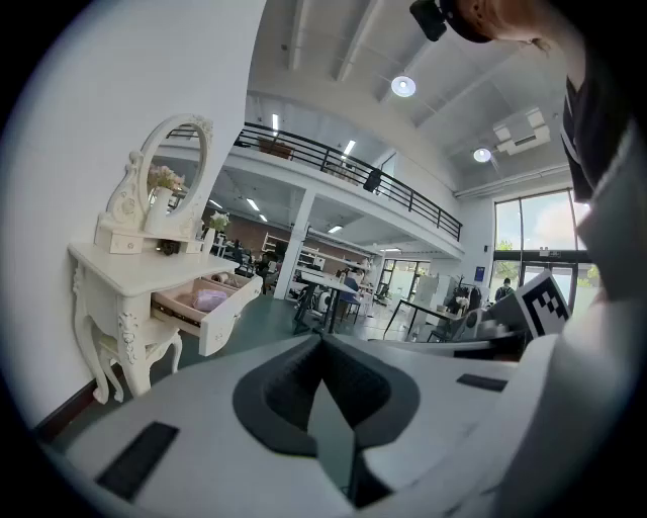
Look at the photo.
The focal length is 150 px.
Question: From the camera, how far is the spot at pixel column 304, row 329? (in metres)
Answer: 1.9 m

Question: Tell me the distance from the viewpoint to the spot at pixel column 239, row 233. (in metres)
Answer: 5.8 m

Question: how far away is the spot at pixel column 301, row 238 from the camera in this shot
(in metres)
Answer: 3.0 m

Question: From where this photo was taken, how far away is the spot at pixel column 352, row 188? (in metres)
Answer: 3.1 m

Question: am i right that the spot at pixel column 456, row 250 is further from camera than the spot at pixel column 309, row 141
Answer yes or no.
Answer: yes

